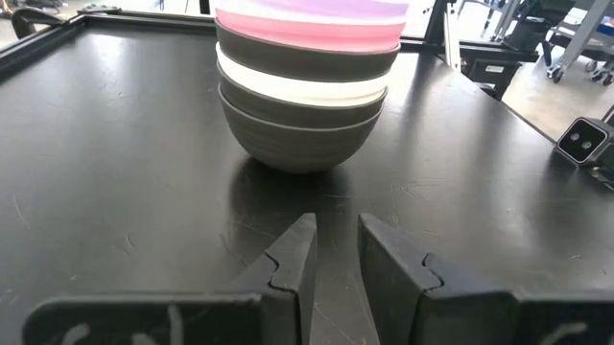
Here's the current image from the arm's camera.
<question>If the hand keeps moving straight where it points, how far until the fingertips are level with the pink bowl at pixel column 327, row 36? Reply in plain English.</question>
<answer>11.7 cm ahead.</answer>
<question>Is the black bowl at pixel column 280, row 111 to the gripper's left or to its right? Reply in plain English.</question>
<answer>The black bowl at pixel column 280, row 111? left.</answer>
<question>What's the horizontal offset of the dark bowl at pixel column 297, row 149 from the tool tip in this view? Reply in plain English.</question>
<answer>My estimate is 2.0 cm left.</answer>
